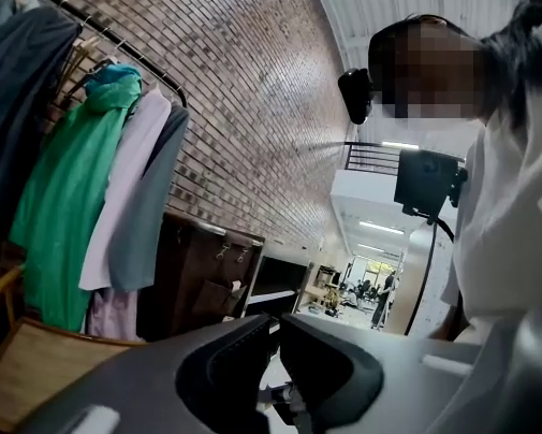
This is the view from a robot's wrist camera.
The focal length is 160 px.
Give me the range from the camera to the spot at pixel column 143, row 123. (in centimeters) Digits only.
30.9
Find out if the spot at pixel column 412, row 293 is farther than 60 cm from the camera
Yes
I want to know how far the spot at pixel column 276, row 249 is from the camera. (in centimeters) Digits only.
78.9
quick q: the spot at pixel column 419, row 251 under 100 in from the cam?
Yes
